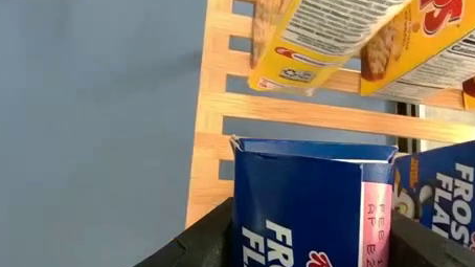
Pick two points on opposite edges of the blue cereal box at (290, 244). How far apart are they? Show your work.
Actual span: about 3.6 cm
Edge pixels: (233, 243), (388, 247)
Apparent span = sqrt((388 - 233)^2 + (247 - 243)^2) = 155 px
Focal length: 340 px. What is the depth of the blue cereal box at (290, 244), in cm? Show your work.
Depth = focal length * actual span / apparent span = 340 * 3.6 / 155 = 7.9 cm
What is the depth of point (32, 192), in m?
0.326
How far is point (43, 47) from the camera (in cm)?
35.2
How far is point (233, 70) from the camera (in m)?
0.214
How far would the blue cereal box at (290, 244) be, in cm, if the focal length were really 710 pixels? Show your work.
Depth = focal length * actual span / apparent span = 710 * 3.6 / 155 = 16.5 cm
